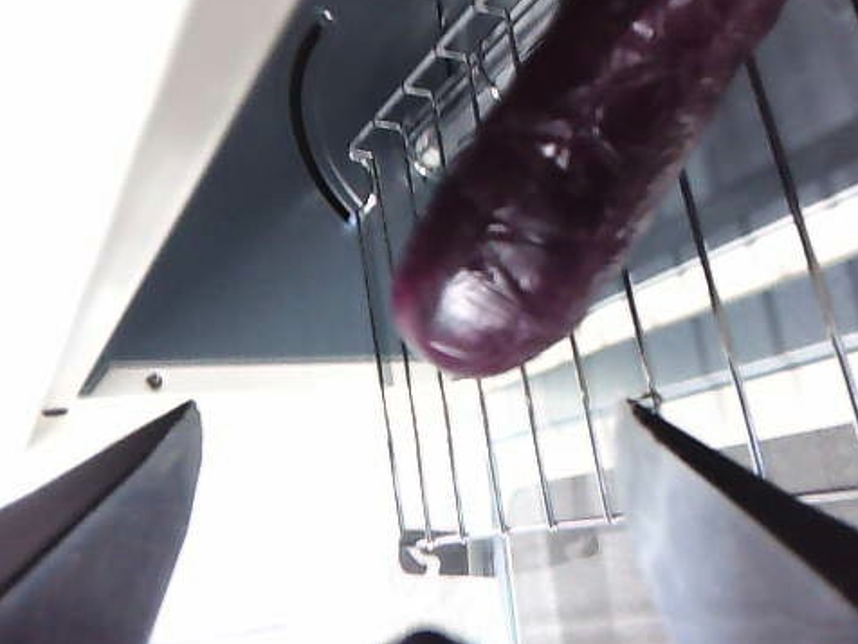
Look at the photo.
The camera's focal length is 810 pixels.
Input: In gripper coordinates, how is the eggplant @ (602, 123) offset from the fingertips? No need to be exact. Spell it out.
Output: Right by three centimetres; up by four centimetres; forward by three centimetres.
